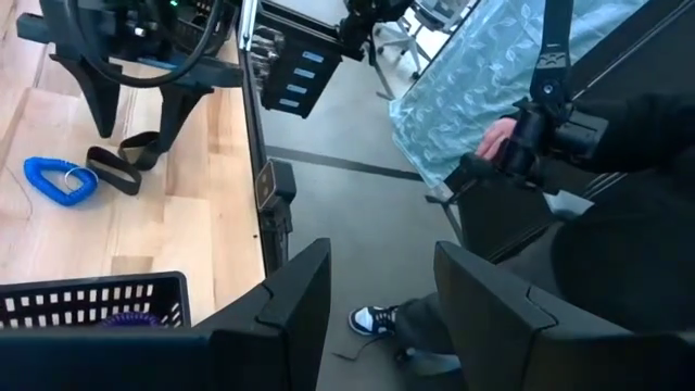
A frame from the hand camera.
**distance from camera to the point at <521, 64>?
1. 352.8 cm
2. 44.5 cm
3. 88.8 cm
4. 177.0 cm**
4

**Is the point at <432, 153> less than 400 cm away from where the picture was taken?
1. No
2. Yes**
2

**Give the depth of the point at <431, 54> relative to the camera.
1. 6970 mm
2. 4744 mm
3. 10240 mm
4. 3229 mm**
4

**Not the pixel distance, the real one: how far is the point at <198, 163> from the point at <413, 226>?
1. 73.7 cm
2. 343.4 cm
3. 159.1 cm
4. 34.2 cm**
3

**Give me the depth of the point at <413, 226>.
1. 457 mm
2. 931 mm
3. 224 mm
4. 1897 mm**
4

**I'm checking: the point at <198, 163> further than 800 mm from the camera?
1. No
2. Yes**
1

